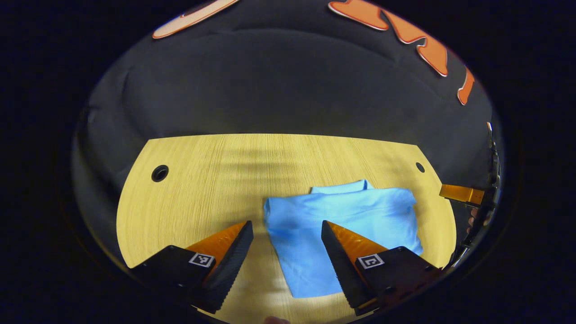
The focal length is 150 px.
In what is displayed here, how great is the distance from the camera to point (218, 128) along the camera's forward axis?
1.174ft

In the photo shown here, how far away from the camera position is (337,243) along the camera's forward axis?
0.315 ft

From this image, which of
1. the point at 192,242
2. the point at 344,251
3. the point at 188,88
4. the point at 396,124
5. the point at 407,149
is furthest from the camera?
the point at 407,149

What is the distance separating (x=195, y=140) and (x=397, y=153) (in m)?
0.684

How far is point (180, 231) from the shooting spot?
0.630ft

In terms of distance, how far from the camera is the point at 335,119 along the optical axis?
34.8 centimetres

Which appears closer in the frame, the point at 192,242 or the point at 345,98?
the point at 192,242

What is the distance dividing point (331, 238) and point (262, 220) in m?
0.166

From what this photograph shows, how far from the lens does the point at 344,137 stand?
426mm

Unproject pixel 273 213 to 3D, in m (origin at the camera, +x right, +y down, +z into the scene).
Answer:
(-0.026, 0.102, 0.248)

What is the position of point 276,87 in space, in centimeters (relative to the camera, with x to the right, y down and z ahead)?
(-2.4, -17.5, 25.1)

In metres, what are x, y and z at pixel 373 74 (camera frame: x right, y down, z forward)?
(0.175, -0.208, 0.202)

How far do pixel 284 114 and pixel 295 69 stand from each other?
0.449 ft

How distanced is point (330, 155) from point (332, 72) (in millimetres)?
243

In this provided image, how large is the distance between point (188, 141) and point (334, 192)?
17.00 inches

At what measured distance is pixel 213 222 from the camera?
0.734ft

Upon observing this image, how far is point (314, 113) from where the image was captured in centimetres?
32.7

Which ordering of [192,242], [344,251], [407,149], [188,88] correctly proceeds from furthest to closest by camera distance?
[407,149] > [188,88] > [192,242] > [344,251]

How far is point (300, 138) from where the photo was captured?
1.358 feet

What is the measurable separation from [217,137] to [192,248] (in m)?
0.371

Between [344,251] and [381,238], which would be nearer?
[344,251]

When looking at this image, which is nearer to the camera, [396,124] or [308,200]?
[308,200]

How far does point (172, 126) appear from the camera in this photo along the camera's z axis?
318 mm
